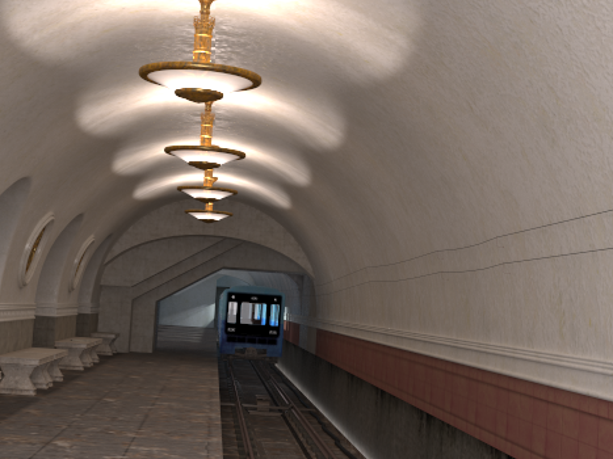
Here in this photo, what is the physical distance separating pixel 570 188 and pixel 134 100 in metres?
7.36

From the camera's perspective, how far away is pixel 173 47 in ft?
38.4

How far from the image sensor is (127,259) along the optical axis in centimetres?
2927

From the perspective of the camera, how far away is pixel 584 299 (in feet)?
27.0

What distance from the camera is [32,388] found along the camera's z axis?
1583 centimetres

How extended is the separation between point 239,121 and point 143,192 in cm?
801

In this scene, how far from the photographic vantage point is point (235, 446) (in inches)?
794

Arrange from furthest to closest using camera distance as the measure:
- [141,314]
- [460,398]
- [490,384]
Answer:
[141,314]
[460,398]
[490,384]

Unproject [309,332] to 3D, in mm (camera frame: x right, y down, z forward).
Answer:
(61, 2806, 31767)

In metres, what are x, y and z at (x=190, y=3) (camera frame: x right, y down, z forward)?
(-1.00, -1.96, 10.01)

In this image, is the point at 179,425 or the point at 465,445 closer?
the point at 465,445

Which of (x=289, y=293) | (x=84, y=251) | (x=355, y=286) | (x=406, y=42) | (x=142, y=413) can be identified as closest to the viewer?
(x=406, y=42)

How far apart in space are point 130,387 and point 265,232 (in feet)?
35.0

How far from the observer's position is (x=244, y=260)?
3105 cm

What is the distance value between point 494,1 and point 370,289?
1223 centimetres

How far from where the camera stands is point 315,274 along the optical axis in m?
28.3

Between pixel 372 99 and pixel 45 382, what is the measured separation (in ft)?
26.4

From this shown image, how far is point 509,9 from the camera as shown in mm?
7105

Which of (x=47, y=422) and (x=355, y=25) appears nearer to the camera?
(x=355, y=25)

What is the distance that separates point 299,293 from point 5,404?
2126cm

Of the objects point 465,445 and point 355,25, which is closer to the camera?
point 355,25

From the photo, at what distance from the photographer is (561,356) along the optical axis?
28.8 feet

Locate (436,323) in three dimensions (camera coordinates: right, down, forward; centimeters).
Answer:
(152, 110, 1373)
